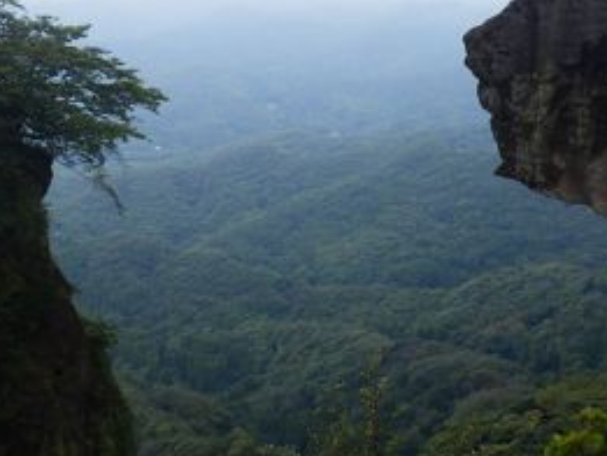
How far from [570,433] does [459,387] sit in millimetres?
71744

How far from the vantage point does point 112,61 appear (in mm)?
20908

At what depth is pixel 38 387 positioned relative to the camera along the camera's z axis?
1675cm

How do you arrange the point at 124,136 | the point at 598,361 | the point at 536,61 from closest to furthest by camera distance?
the point at 536,61
the point at 124,136
the point at 598,361

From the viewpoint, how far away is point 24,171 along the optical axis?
768 inches

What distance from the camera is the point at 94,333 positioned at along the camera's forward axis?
835 inches

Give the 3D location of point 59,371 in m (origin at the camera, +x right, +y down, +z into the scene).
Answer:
(-4.92, 2.82, 18.12)

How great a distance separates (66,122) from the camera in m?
19.5

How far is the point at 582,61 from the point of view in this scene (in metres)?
15.8

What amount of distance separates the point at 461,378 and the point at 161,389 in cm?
2746

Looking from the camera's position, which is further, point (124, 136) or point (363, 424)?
point (124, 136)

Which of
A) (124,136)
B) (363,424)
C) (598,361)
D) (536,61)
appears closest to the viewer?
(363,424)

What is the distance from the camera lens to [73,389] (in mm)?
18619

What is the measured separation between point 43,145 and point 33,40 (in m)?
2.45

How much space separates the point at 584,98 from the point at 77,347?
38.4 feet

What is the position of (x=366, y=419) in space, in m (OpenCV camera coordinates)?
(0.76, 2.27, 10.84)

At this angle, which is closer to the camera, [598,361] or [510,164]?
[510,164]

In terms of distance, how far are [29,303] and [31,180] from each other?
11.6 feet

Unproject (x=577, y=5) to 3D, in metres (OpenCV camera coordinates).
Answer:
(5.08, -4.11, 15.59)

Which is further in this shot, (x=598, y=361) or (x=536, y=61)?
(x=598, y=361)

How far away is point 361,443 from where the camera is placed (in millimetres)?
10773

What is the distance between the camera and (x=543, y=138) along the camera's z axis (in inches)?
670

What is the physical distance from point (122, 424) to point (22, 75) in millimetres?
8495
